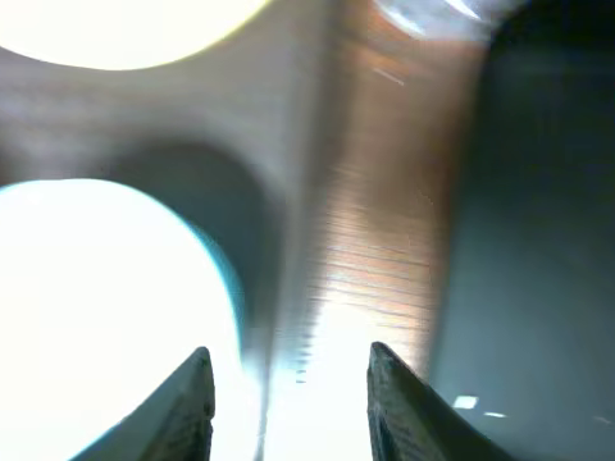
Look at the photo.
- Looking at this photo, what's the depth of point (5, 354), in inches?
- 6.3 in
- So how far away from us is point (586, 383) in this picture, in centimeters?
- 14.8 cm
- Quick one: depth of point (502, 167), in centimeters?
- 14.6 cm
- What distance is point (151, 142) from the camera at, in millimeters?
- 165 mm
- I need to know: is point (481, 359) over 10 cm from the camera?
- yes
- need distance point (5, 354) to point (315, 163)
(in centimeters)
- 14.7 cm
